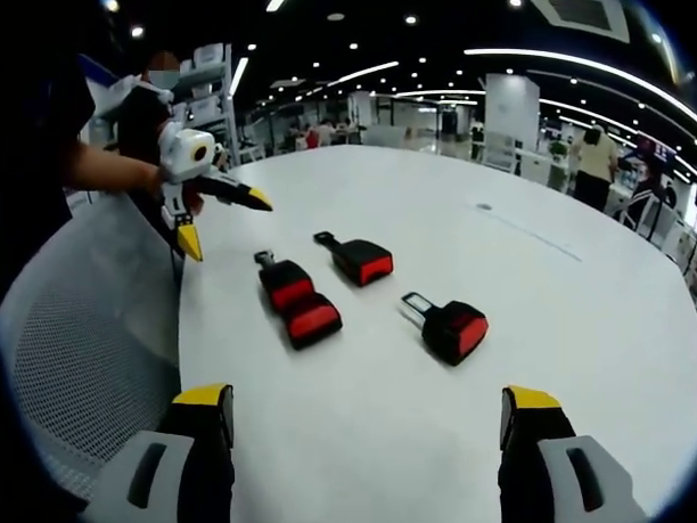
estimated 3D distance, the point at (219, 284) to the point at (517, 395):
356 mm
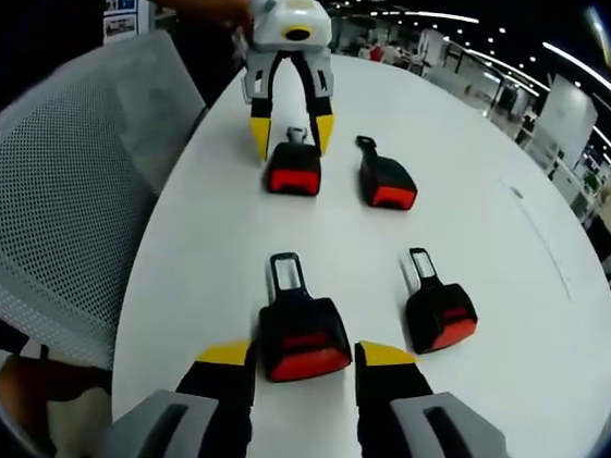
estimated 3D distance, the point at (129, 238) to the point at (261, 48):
245 mm
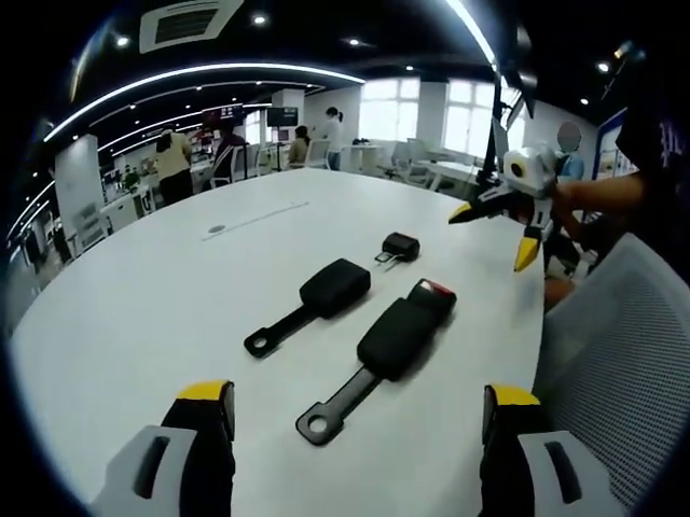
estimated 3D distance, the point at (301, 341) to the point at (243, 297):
108 mm
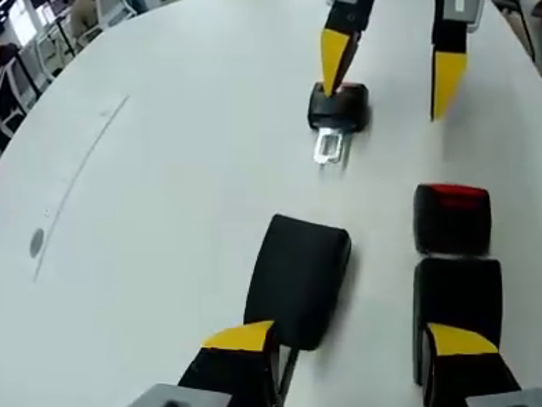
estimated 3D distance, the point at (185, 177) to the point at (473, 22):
265 mm
